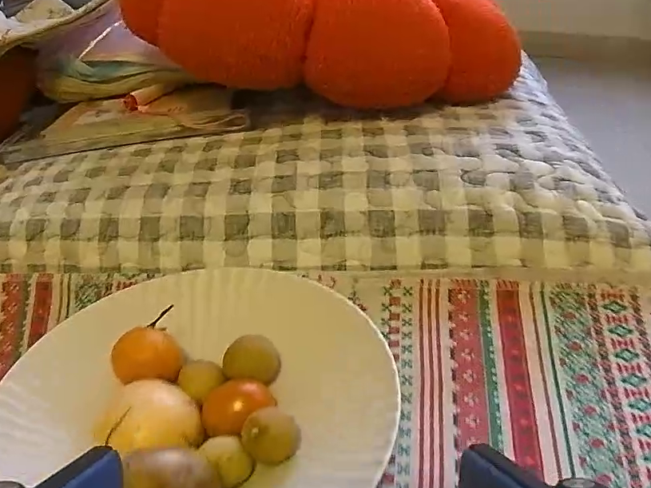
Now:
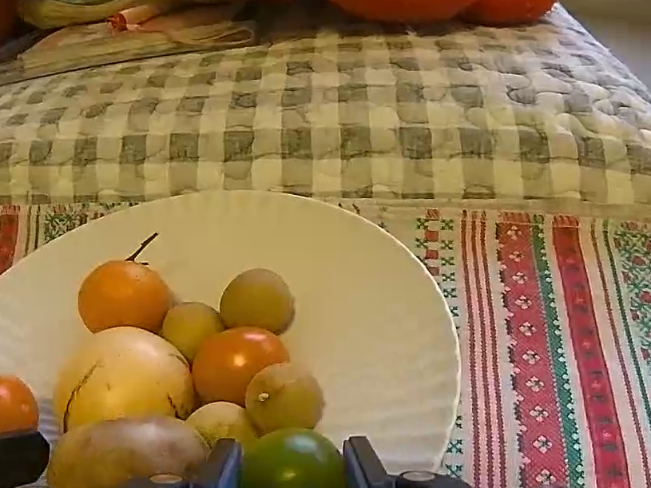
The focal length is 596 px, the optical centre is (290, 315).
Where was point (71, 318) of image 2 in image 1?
[105, 372]
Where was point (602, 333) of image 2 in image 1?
[533, 378]
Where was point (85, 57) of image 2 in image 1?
[102, 137]
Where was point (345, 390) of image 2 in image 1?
[316, 428]
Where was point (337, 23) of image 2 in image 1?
[321, 109]
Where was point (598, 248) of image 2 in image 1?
[535, 307]
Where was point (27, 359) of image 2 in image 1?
[68, 403]
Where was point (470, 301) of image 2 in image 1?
[423, 355]
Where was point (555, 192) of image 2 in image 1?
[498, 260]
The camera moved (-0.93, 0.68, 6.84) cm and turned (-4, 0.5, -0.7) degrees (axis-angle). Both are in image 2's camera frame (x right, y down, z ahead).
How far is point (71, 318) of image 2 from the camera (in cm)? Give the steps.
Match in image 1: (105, 372)
Lens distortion: too large to triangulate
Depth by eye ≈ 25.7 cm
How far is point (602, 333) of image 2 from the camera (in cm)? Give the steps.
Match in image 1: (533, 378)
Lens distortion: too large to triangulate
Depth by eye ≈ 24.1 cm
